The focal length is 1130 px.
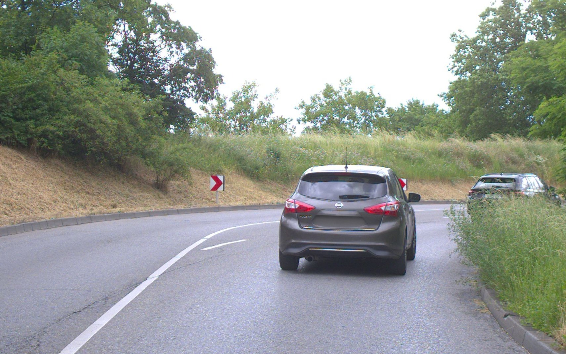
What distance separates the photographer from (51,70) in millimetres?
33673

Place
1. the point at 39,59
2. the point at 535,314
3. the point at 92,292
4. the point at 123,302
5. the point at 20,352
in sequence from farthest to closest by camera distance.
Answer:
the point at 39,59 > the point at 92,292 > the point at 123,302 > the point at 535,314 > the point at 20,352

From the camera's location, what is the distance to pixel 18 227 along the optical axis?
847 inches

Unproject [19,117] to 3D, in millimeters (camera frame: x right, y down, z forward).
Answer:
(-7459, -1676, 32057)

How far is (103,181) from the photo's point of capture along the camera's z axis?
3376cm

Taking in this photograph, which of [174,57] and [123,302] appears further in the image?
[174,57]

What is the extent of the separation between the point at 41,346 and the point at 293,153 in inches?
1540

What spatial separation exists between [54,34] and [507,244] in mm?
25711

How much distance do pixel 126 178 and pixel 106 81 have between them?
3.14 metres

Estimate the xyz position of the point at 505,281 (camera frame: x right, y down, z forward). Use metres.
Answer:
(2.39, 1.11, 12.16)

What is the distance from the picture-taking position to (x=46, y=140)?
32623mm

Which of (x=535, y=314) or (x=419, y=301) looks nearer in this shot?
(x=535, y=314)

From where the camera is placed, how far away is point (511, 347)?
9588mm

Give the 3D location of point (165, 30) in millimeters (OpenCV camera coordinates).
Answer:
(-4125, -5121, 39790)

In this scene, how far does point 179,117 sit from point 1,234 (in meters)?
25.6

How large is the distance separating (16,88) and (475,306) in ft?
72.4

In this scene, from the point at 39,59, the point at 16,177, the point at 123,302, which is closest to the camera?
the point at 123,302

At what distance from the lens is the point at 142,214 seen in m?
29.7

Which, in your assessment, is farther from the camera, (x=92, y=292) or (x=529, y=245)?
(x=92, y=292)

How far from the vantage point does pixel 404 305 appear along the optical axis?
12.4 metres

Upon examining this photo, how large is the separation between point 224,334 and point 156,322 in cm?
96

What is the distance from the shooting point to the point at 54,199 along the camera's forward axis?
95.5 feet

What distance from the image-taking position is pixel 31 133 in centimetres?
3237
